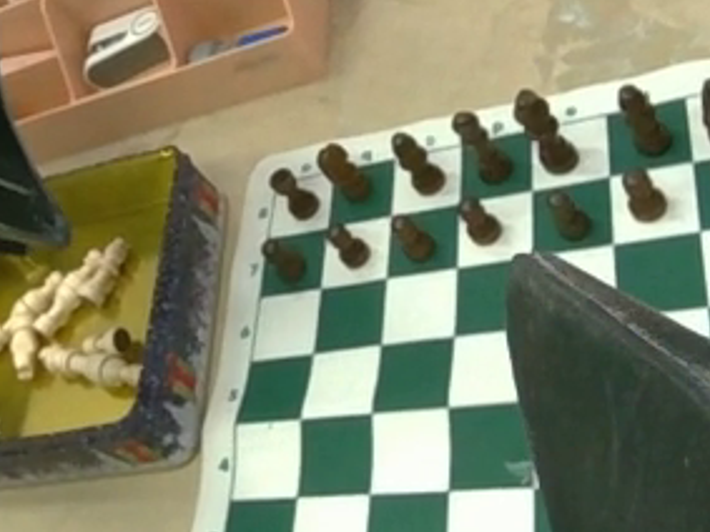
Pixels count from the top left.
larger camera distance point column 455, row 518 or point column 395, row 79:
Point column 395, row 79.
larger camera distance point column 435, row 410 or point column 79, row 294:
Point column 79, row 294.
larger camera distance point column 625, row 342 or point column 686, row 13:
Point column 686, row 13.
